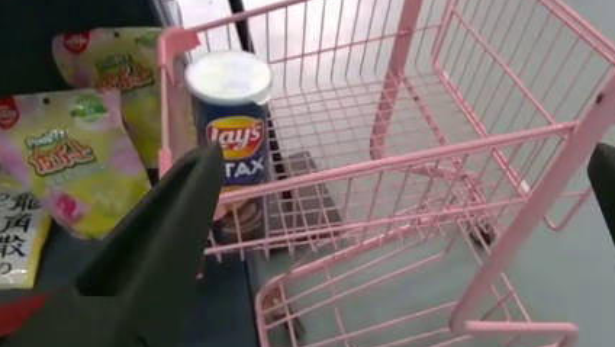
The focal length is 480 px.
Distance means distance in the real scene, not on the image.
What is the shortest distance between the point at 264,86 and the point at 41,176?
15.42 inches

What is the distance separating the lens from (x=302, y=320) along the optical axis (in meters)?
1.080

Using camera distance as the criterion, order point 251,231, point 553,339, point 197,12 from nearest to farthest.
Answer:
point 251,231 < point 553,339 < point 197,12

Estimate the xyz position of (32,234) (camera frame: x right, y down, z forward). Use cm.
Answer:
(-36.6, 8.3, 69.3)

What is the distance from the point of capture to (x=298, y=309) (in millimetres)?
1092

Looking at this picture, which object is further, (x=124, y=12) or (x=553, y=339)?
(x=553, y=339)

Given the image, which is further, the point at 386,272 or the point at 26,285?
the point at 386,272

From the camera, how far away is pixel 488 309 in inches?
39.98

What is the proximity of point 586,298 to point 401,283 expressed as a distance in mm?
432

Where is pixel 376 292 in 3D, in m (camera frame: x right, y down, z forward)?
(0.165, 0.283, 1.115)

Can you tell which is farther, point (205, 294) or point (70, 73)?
point (205, 294)

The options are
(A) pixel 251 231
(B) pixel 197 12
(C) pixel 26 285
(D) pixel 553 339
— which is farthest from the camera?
(B) pixel 197 12

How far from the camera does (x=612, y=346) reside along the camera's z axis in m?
0.958

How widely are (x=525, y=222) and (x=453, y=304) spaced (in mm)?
648

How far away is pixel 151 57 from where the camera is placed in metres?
0.712

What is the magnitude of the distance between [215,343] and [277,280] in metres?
0.178

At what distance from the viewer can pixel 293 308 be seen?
3.585ft

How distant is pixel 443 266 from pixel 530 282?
0.680 ft

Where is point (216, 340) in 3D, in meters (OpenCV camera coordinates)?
(-0.179, 0.339, 0.996)

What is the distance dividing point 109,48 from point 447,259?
853 mm

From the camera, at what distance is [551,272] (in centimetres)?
108.1

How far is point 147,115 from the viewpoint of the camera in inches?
28.91

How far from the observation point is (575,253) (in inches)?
43.39
